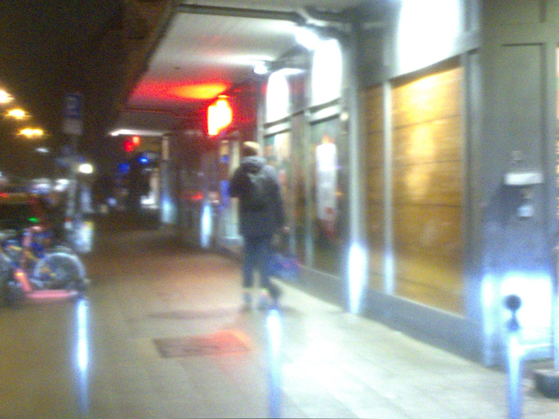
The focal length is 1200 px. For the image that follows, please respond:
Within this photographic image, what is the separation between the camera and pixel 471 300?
383 inches

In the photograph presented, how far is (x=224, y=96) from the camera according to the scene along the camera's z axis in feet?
82.5

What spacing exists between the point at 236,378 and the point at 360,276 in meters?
3.89

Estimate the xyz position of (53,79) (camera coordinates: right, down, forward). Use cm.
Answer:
(-370, -213, 1959)

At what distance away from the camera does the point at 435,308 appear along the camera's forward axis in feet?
35.4

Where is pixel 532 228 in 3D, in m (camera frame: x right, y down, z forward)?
(1.91, 0.14, 9.07)

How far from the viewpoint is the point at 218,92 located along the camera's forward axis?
24.4m

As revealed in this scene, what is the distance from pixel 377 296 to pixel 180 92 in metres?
12.4

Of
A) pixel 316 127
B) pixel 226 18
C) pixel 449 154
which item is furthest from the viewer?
pixel 316 127

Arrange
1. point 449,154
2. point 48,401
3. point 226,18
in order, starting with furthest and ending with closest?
point 226,18
point 449,154
point 48,401

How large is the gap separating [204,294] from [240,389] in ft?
26.5

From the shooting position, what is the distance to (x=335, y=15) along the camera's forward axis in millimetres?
13284

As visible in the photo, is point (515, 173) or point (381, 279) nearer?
point (515, 173)

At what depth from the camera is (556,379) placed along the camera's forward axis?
8765 millimetres

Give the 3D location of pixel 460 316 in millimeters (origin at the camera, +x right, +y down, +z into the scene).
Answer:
(1512, 887, 10030)

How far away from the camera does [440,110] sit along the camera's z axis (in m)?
10.5

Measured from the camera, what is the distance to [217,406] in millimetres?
8402

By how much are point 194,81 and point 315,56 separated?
659 cm

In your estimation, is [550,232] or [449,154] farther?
[449,154]

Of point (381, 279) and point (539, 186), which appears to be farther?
point (381, 279)

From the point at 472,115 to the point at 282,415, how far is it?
341cm

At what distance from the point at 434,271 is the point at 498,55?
243 centimetres

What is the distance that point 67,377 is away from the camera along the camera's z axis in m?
9.94
